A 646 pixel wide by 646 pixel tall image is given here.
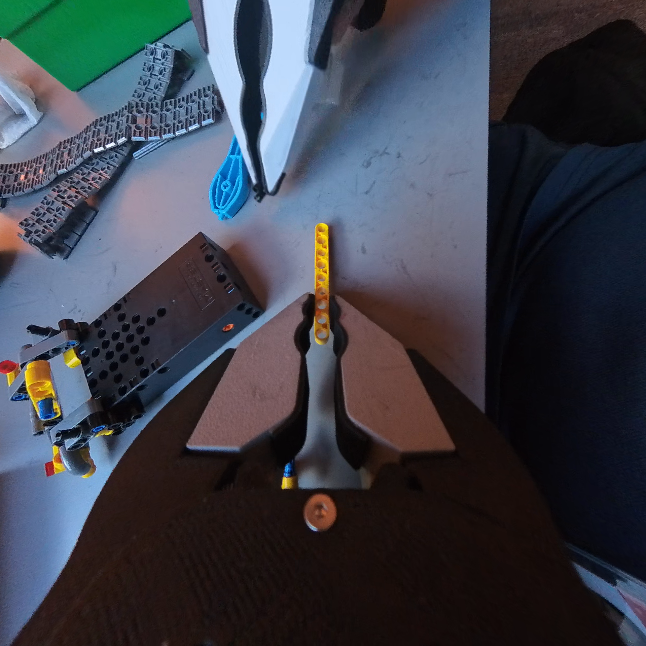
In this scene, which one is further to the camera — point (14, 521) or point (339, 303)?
point (14, 521)

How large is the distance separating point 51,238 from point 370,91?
0.27 m

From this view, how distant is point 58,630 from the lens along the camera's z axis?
0.04 metres

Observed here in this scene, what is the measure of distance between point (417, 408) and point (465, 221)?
11.7 cm

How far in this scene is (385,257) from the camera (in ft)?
0.50

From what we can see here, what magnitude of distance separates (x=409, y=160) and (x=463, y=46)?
0.09 m

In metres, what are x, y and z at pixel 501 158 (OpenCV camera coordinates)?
(0.151, -0.138, 0.228)

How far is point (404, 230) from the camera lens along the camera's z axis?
15.4 centimetres

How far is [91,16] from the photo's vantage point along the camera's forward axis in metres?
0.23

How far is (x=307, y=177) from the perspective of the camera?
18.0 cm

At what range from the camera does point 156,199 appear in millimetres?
213

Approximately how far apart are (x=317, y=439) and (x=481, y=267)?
0.12 m

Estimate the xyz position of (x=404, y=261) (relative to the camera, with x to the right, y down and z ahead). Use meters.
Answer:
(0.045, -0.034, 0.150)

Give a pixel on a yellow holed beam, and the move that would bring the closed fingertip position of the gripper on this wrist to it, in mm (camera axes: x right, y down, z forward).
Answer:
(322,265), offset (0, -18, 3)

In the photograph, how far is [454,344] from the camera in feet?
0.44

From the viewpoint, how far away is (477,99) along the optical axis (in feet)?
0.52

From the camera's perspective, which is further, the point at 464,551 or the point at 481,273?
the point at 481,273

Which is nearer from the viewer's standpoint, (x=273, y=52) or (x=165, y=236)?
(x=273, y=52)
